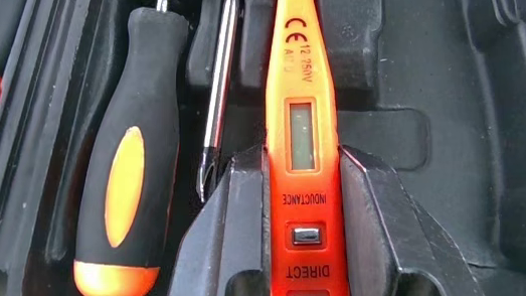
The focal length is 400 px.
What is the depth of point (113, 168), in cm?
10.2
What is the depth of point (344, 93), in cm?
11.2
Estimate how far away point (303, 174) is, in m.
0.088
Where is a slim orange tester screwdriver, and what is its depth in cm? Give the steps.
Location: (304, 147)
Opposite edges: (267, 128), (336, 126)
Size in the image = √((336 − 267)² + (128 − 126)²) = 69 px
True size ≈ 1.6 cm
Depth = focal length × true size ÷ size in the image = 400 × 1.6 ÷ 69 = 9.3 cm
